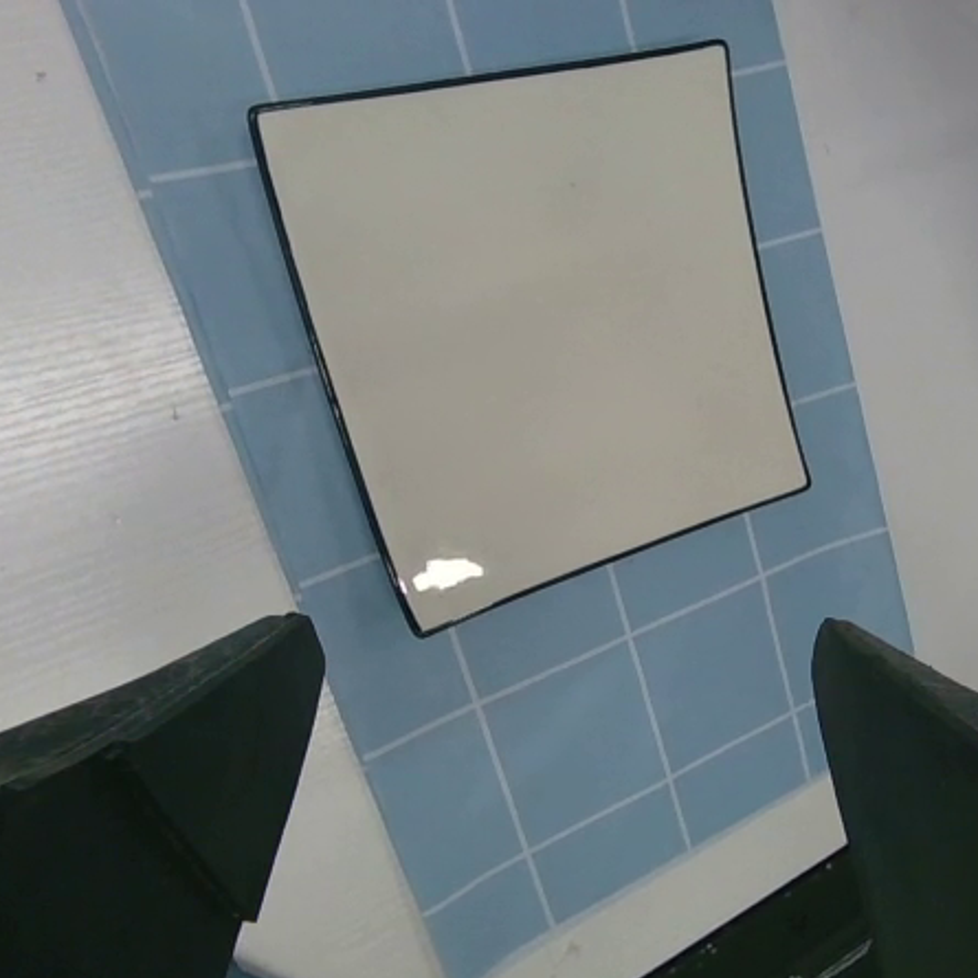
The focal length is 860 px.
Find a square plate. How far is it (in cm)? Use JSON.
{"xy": [519, 247], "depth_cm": 37.1}
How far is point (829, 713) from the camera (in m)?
0.14
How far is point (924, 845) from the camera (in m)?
0.10
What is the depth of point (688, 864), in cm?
46.0
